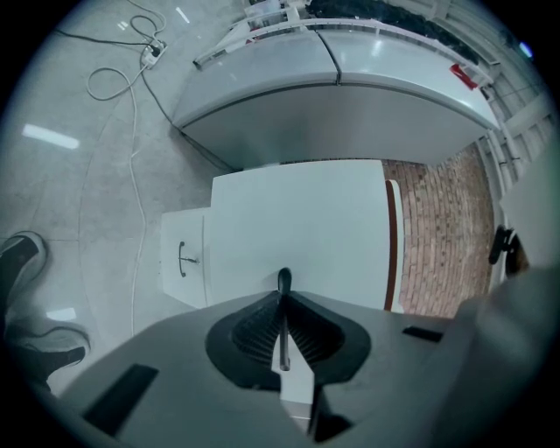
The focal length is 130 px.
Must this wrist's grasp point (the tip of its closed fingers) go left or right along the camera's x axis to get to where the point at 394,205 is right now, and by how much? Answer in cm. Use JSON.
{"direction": "right", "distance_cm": 19.3}

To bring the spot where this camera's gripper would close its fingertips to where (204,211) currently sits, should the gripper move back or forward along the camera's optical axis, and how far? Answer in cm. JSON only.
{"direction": "forward", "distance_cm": 24.1}

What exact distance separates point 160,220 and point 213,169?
0.433 m

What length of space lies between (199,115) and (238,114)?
0.520 ft

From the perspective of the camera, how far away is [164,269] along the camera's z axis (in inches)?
15.67

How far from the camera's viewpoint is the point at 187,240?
362 millimetres

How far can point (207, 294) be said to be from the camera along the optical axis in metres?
0.328

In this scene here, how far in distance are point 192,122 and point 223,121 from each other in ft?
0.455

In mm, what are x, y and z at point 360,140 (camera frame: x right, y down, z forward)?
(391, -420, 531)

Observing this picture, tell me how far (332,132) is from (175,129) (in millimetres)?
722

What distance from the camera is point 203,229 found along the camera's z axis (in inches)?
13.56

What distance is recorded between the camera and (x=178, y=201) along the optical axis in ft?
1.634

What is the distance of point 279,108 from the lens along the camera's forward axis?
38.9 cm

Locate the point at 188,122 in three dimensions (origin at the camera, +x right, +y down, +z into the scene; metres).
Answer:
(-0.390, -0.430, 0.398)

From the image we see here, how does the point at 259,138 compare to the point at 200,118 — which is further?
the point at 259,138

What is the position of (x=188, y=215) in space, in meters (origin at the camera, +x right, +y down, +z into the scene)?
(-0.299, -0.029, 0.371)

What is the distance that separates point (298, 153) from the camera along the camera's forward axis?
2.345 ft

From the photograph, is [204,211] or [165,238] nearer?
[204,211]

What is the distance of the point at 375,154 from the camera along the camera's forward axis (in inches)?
24.74

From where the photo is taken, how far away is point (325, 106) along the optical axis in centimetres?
36.6

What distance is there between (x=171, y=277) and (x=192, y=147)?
0.615m

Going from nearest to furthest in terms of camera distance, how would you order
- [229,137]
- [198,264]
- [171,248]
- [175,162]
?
[198,264] → [171,248] → [175,162] → [229,137]

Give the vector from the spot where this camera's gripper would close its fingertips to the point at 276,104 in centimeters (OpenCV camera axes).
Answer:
(-2.9, -48.2, 26.2)

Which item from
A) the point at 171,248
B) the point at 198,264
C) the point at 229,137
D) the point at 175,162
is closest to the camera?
the point at 198,264

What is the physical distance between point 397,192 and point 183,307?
814mm

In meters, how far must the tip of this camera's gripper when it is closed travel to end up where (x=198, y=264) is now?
0.350

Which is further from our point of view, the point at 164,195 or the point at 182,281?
the point at 164,195
